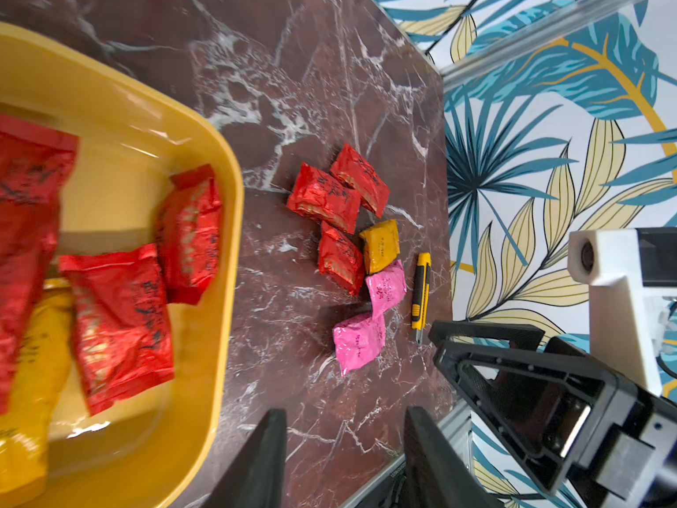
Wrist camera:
lateral correction for the red sachet seen at x=123, y=338 ... Left
sideways offset of the pink tea bag seen at x=361, y=333 from fingertips ... 0.022 meters right
the yellow tea bag seen at x=379, y=237 left-right offset ... 0.049 meters right
estimated depth of the yellow tea bag seen at x=379, y=237 ... 0.408 meters
tool tip to the red sachet seen at x=123, y=338 along axis ... 0.085 meters
